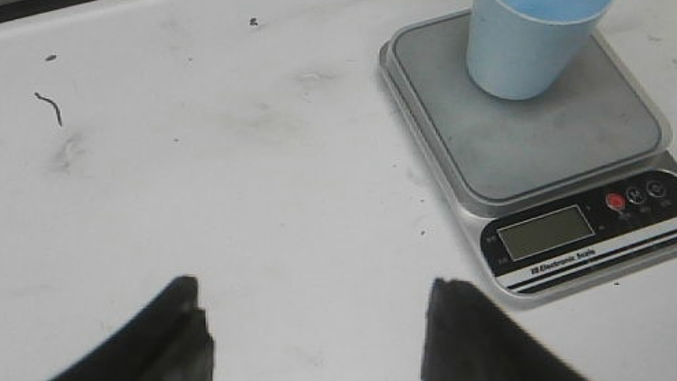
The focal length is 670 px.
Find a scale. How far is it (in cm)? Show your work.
Position in the image: (566, 191)
Edge pixels: (442, 191), (640, 90)
Apparent size = sqrt((640 - 442)**2 + (191 - 90)**2) = 222 px
Real size ~ 14.7 cm
Distance from the camera = focal length * real size / apparent size = 670 * 14.7 / 222 = 44.4 cm
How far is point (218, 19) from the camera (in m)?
0.506
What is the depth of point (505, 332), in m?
0.098
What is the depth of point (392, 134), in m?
0.456
